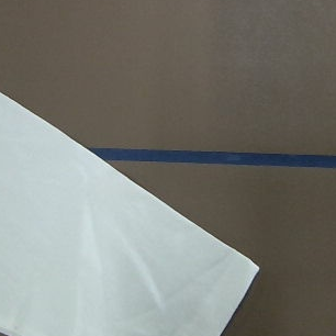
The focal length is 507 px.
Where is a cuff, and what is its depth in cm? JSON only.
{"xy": [216, 293], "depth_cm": 37.6}
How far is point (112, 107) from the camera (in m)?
0.433
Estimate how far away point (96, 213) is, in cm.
40.3
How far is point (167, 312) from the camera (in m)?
0.375
